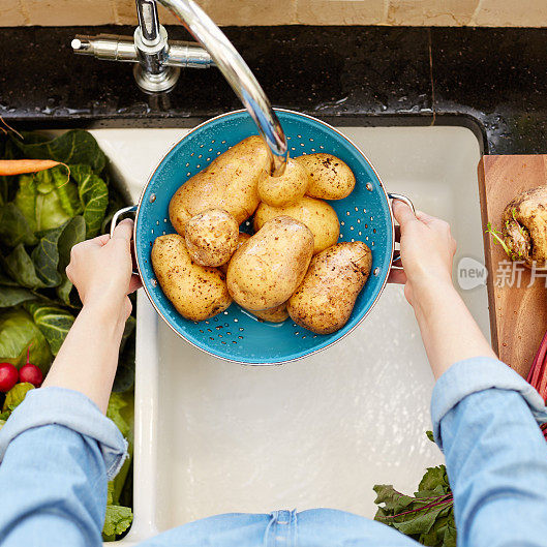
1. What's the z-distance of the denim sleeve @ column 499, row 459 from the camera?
approx. 64.3 centimetres
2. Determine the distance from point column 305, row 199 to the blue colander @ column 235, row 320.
approx. 14.2 centimetres
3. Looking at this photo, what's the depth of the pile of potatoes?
approx. 80.1 centimetres
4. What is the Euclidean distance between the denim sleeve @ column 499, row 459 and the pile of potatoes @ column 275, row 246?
approx. 28.0 centimetres
